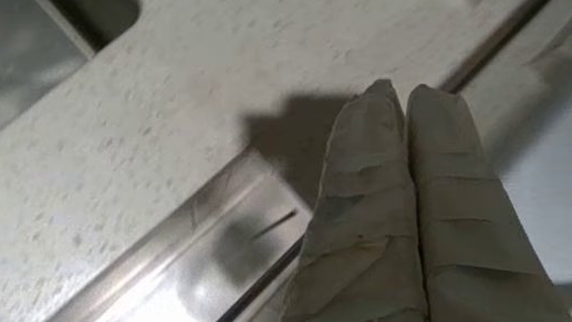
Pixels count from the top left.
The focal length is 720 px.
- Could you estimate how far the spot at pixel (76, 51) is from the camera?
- 45.4 centimeters
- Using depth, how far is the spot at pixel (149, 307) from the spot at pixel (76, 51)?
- 16.3 centimeters
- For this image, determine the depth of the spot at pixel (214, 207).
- 43.4 centimeters
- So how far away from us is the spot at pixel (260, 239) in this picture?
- 43.3 centimeters
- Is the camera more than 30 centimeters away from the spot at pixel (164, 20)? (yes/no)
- yes
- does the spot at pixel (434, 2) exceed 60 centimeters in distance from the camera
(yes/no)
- no
